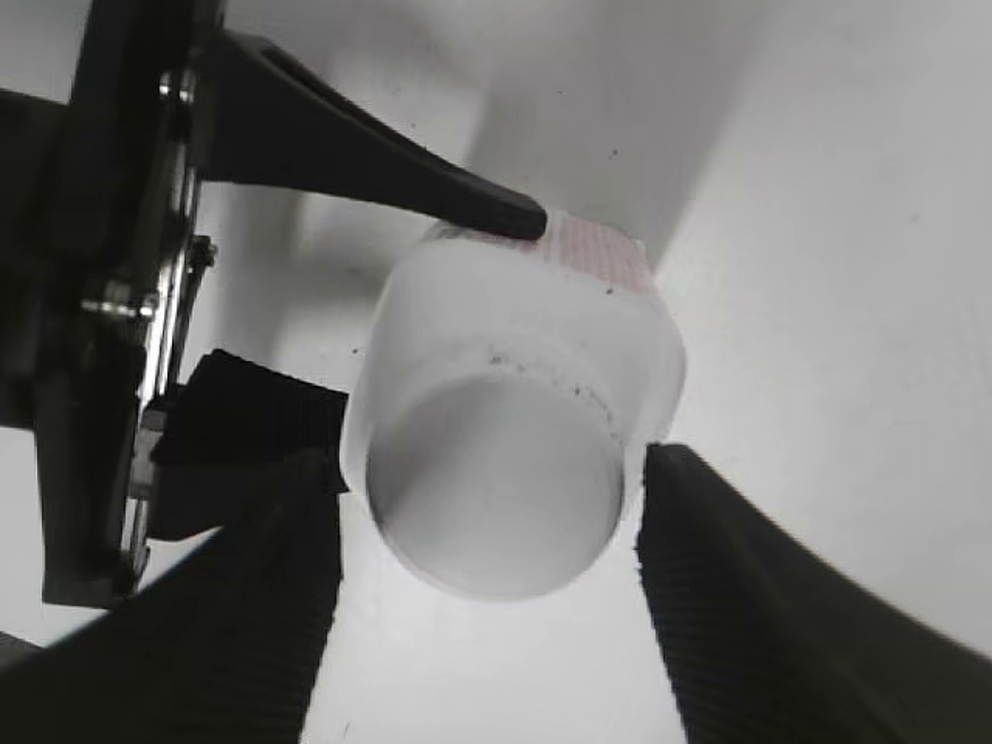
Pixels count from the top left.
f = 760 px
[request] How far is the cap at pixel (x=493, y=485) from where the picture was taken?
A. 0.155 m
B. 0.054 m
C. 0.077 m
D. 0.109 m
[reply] D. 0.109 m
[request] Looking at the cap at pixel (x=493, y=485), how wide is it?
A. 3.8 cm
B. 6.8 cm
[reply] A. 3.8 cm
